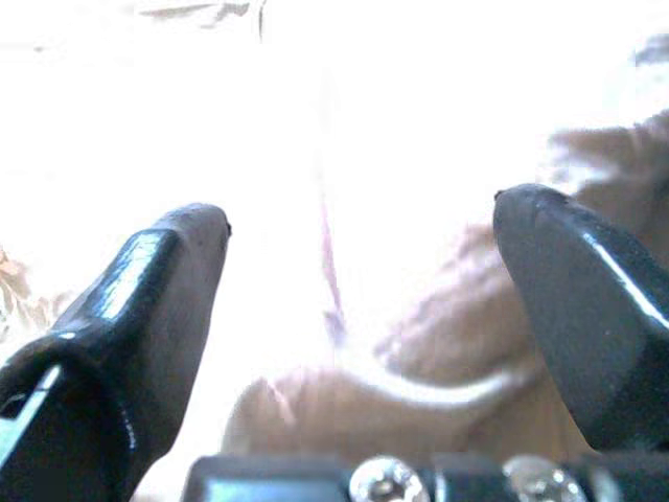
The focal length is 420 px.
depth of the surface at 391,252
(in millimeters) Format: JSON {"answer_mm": 214}
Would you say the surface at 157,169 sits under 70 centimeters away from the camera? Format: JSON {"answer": true}
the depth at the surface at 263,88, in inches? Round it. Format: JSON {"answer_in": 12}
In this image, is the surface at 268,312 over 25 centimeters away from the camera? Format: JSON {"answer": false}
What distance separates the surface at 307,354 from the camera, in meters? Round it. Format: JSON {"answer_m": 0.18}
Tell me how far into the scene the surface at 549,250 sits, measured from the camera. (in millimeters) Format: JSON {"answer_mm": 79}
